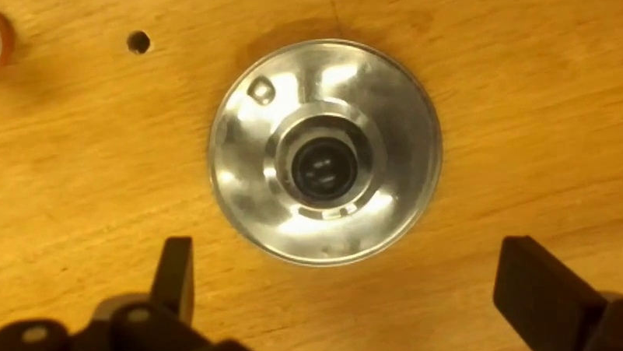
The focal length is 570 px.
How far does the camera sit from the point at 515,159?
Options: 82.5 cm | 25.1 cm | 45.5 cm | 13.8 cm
25.1 cm
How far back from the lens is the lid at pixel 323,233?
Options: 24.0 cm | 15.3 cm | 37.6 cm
24.0 cm
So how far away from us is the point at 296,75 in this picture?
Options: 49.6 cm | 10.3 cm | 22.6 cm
22.6 cm
